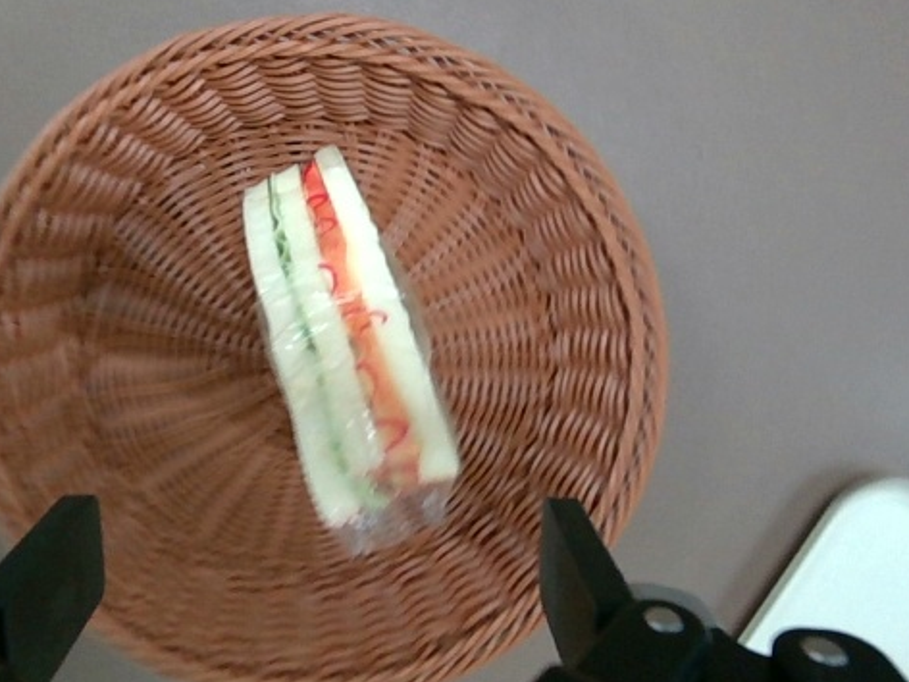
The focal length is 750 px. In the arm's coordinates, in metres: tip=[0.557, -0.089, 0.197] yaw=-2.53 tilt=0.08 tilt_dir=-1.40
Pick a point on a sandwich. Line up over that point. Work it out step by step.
Sandwich: pixel (339, 347)
Spot straight below the gripper: (336, 406)
Error right in the picture ~ 0.001 m
Error up in the picture ~ 0.017 m
Picture right, in the arm's axes = (cos(yaw), sin(yaw)) = (cos(-2.53), sin(-2.53)) = (-0.819, -0.574)
Picture up, in the arm's axes = (-sin(yaw), cos(yaw)) = (0.574, -0.819)
Move = error right * picture right + error up * picture up = 0.001 * (-0.819, -0.574) + 0.017 * (0.574, -0.819) = (0.009, -0.014) m
Goal = tip + move = (0.557, -0.089) + (0.009, -0.014) = (0.566, -0.103) m
Distance to move = sqrt(0.009**2 + (-0.014)**2) = 0.017 m
Already lined up (within 0.02 m)? 0.017 < 0.02, so yes
